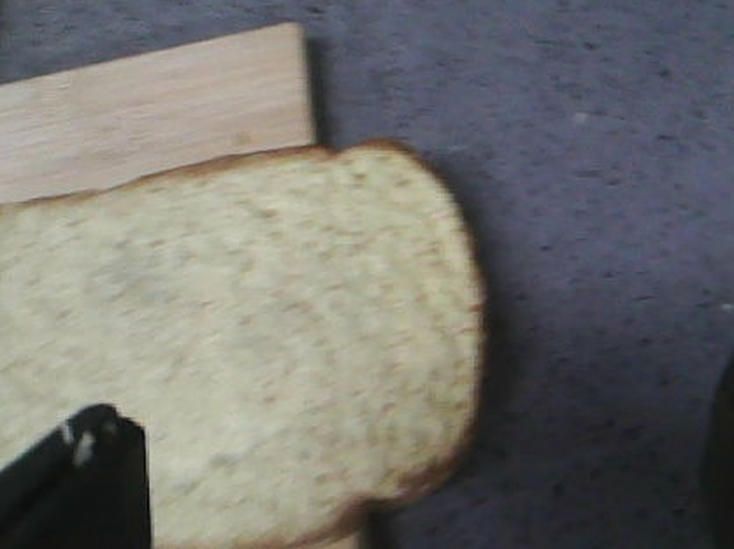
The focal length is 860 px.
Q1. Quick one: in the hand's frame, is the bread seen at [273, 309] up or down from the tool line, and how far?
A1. 4.0 cm down

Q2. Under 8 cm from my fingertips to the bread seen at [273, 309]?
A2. nope

